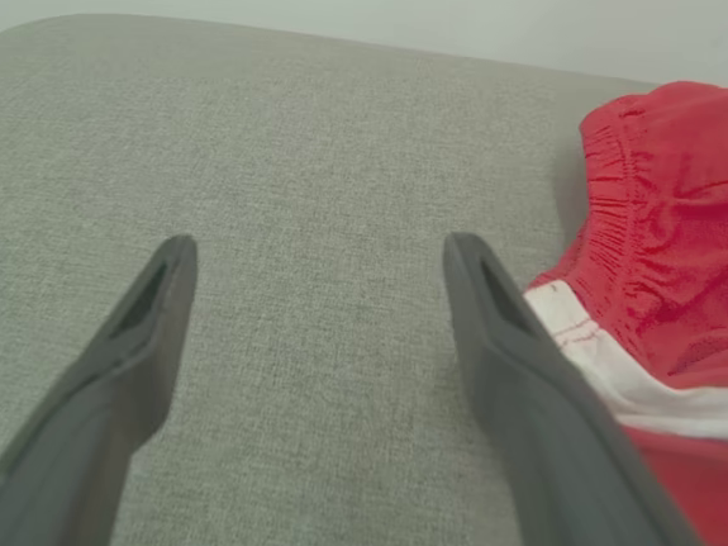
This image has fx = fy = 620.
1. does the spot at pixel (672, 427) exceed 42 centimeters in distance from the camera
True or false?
false
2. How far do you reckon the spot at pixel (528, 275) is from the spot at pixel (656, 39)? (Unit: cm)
About 48 centimeters, straight-line.
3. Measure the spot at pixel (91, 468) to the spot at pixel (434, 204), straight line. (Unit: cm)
That's roughly 23 centimeters.
